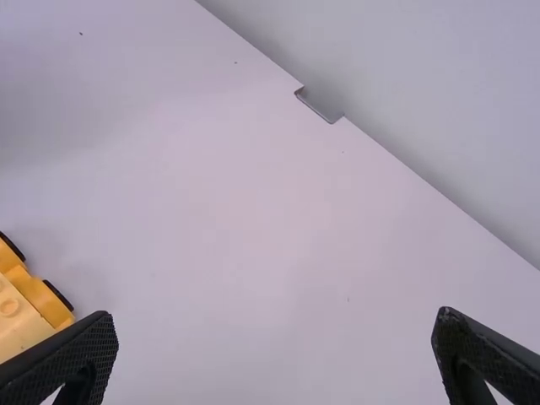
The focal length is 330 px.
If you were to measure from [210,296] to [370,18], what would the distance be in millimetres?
342

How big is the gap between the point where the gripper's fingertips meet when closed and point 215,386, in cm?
15.6

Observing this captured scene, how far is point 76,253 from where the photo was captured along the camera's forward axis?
23.8 centimetres

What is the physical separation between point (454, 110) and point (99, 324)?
401mm

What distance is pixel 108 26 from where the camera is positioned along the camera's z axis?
1.251 ft

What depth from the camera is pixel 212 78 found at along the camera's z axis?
0.389 metres

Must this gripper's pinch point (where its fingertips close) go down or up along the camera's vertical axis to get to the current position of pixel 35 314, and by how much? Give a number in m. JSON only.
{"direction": "down", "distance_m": 0.024}

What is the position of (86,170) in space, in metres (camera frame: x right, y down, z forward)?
(-0.154, -0.031, 0.275)

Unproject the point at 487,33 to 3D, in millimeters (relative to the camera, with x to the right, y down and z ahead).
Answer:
(208, -167, 316)

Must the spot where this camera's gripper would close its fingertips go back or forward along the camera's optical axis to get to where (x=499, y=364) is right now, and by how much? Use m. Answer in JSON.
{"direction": "back", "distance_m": 0.027}

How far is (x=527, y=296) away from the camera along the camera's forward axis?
0.355 metres

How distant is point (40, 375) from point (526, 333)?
0.409 m

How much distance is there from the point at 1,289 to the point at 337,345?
0.226m

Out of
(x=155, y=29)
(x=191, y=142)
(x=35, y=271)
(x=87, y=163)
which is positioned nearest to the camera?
(x=35, y=271)

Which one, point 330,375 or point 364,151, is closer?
point 330,375

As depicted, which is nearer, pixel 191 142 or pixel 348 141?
pixel 191 142

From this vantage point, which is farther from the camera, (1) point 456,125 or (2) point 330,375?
(1) point 456,125

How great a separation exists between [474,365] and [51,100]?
1.188 ft

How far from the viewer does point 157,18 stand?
41.8 cm

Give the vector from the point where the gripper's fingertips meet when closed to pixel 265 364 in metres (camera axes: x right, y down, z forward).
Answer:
(-0.005, 0.079, 0.142)

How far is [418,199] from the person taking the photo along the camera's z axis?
38.6 cm

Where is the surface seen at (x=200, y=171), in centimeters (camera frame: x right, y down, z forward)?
(-6.6, -3.3, 31.0)

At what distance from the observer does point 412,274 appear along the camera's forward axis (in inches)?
12.70

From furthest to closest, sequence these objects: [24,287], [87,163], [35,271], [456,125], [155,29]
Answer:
[155,29] > [456,125] > [87,163] > [35,271] > [24,287]

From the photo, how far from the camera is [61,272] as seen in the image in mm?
228

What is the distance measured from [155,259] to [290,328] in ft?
0.384

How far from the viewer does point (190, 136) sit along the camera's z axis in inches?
12.99
